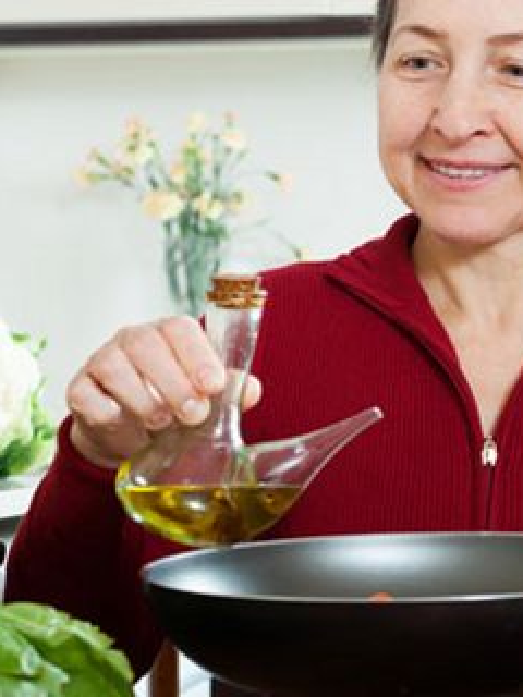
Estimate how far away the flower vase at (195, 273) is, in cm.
297.1
